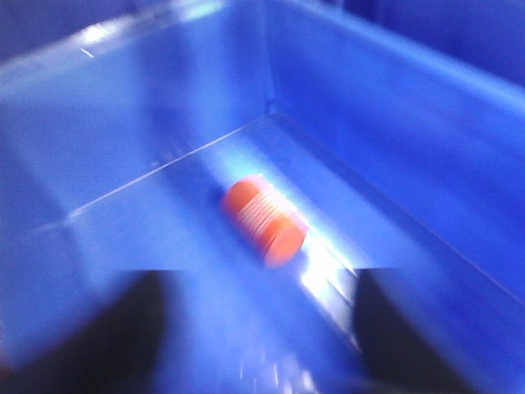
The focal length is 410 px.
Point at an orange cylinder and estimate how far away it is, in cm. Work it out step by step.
Pixel: (261, 211)
Edges: (240, 181), (294, 254)
Span in the image = √((294 - 240)² + (254 - 181)²) = 91 px
Actual span ≈ 8.7 cm
Distance = focal length × actual span / span in the image = 410 × 8.7 / 91 = 39.2 cm
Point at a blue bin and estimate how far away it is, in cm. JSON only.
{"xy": [137, 116], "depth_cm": 42.1}
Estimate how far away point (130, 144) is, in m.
0.435
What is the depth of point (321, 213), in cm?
40.6
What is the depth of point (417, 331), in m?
0.087
